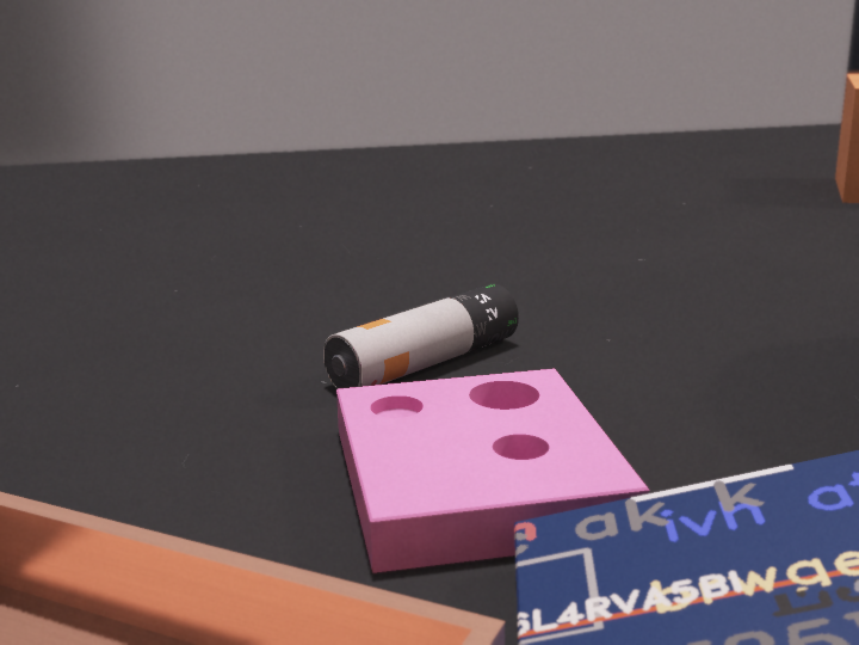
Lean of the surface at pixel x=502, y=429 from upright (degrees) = 89
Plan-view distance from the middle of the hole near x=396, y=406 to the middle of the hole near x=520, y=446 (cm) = 4
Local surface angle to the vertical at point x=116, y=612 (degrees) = 0
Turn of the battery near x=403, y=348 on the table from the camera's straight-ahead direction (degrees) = 48
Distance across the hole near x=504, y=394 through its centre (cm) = 2
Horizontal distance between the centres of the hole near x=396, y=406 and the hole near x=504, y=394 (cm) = 3
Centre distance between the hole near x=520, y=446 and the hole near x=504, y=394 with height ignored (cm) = 3
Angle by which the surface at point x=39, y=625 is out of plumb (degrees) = 90
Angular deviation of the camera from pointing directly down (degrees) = 70
